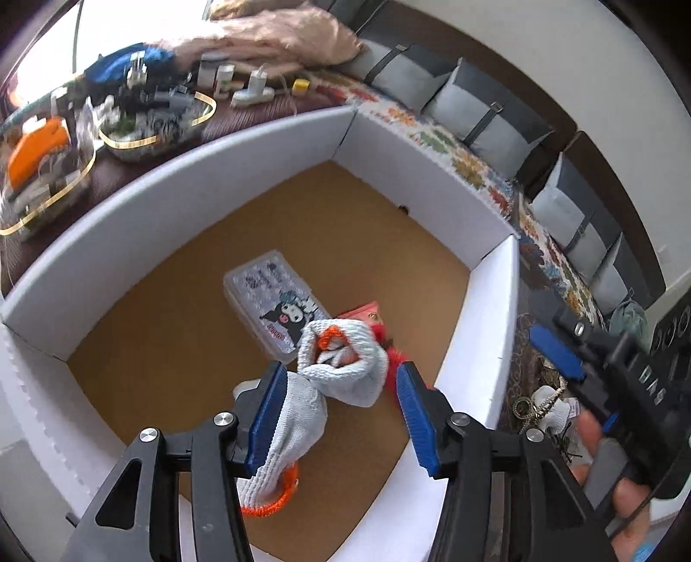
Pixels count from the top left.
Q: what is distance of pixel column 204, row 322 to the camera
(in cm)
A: 21.0
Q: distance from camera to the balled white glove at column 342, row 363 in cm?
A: 16.4
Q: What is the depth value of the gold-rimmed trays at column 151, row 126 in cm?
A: 31.3
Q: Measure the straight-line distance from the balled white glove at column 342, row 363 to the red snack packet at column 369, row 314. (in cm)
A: 9.5
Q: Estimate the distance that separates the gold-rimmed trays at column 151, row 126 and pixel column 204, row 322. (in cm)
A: 41.3
